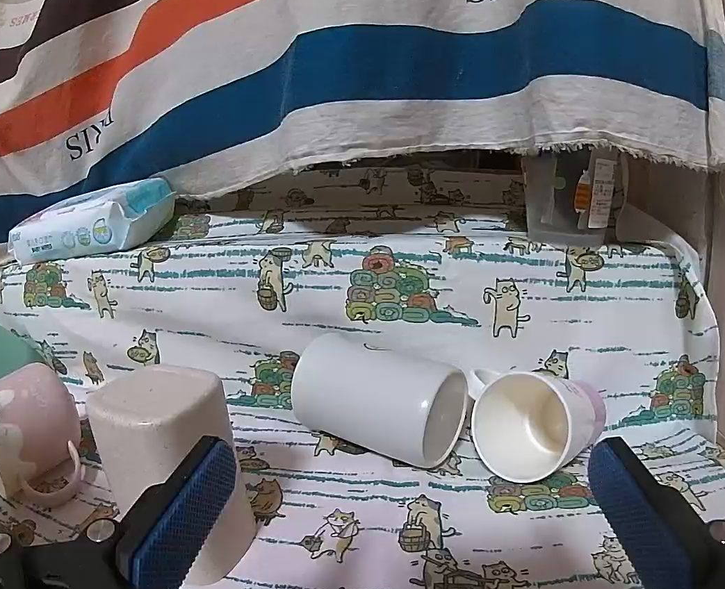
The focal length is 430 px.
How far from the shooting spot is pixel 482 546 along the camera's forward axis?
0.211 metres

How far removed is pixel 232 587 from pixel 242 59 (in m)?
0.423

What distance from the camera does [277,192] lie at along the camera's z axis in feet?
1.682

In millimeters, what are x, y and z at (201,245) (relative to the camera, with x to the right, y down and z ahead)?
(-151, -46, 379)

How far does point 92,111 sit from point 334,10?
0.372m

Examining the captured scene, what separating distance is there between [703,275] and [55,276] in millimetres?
691

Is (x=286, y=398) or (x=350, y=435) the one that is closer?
(x=350, y=435)

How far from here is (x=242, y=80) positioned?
36.7cm

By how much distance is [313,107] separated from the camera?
0.308 metres

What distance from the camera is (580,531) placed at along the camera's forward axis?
0.207 meters

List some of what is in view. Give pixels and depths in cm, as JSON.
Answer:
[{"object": "striped cloth", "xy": [343, 21], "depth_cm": 28.8}, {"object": "white mug", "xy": [378, 400], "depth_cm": 28.2}, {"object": "pink-and-white mug", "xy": [534, 428], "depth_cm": 32.8}]

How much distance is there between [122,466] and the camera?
0.173 m

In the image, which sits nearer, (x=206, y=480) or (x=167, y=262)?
(x=206, y=480)

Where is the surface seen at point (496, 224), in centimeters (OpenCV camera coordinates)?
(13.7, -7.4, 42.1)

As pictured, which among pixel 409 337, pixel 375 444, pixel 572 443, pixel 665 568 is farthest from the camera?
pixel 409 337

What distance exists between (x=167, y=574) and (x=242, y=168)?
39.5cm

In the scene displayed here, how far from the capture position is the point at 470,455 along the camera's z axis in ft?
1.011

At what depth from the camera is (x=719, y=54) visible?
223 millimetres
